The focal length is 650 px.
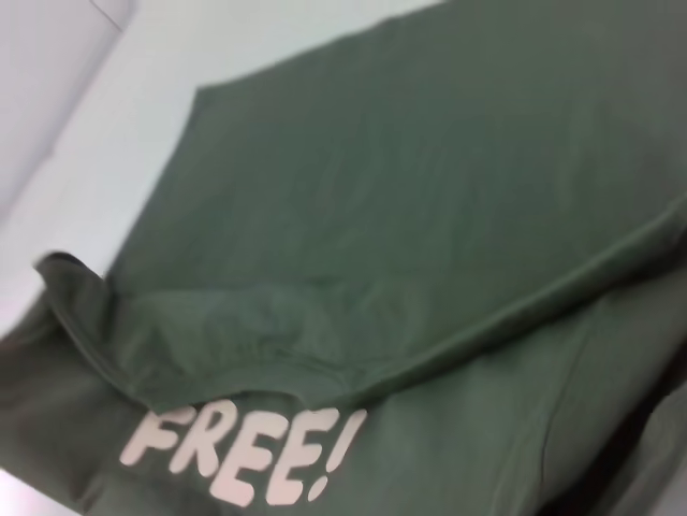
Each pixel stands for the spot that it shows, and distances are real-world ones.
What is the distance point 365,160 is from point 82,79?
65.7 centimetres

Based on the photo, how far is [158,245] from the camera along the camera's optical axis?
579 mm

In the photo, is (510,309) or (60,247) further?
(60,247)

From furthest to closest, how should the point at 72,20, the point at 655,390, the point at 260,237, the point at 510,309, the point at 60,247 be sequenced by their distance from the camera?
1. the point at 72,20
2. the point at 60,247
3. the point at 260,237
4. the point at 510,309
5. the point at 655,390

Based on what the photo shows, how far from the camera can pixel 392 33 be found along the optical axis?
54.2cm

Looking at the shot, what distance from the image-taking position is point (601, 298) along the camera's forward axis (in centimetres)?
29.9

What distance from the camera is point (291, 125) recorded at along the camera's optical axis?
55.8 cm

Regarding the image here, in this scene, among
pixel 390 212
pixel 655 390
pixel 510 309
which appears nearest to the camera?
pixel 655 390

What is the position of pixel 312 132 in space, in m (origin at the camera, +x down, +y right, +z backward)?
(-0.104, -0.030, -0.531)

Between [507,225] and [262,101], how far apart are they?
0.34 m

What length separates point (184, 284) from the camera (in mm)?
518

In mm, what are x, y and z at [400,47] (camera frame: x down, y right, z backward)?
(-169, 41, -521)

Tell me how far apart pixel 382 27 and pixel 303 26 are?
0.12 meters

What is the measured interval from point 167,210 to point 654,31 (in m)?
0.42

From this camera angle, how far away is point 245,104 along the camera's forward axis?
0.63 meters

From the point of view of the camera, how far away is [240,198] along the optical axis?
541 mm

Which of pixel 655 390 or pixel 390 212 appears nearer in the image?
pixel 655 390

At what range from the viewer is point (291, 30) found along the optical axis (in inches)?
25.99

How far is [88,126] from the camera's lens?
2.882 ft

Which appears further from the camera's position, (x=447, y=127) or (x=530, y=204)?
(x=447, y=127)

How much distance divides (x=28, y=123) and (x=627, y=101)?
80.8cm

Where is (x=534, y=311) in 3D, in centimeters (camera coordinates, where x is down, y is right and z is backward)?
(2.4, 8.8, -31.0)

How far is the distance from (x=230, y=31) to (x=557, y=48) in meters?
0.46
